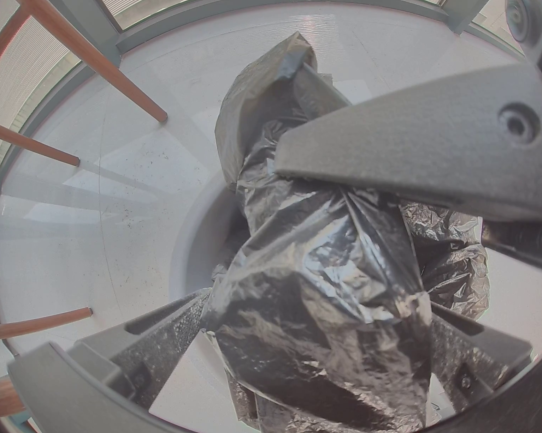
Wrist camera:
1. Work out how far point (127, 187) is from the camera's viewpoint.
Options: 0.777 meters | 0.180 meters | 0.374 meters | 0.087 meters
0.374 meters
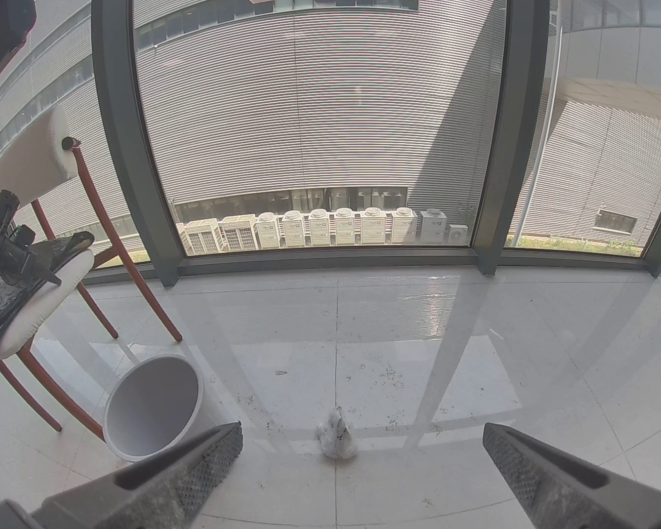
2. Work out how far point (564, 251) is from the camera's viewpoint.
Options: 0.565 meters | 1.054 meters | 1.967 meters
1.054 meters
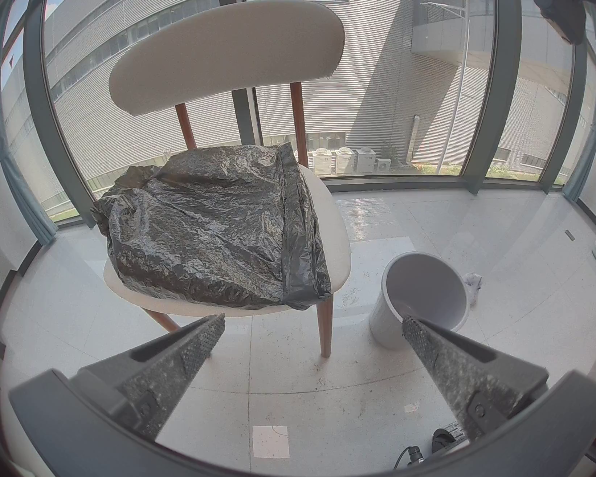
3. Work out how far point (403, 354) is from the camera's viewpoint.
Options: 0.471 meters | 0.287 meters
0.471 meters
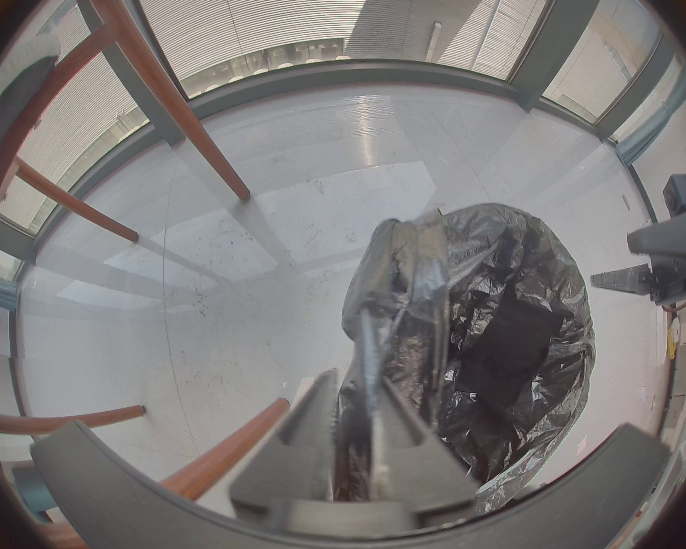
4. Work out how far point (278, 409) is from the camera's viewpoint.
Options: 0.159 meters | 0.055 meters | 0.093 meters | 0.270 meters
0.270 meters
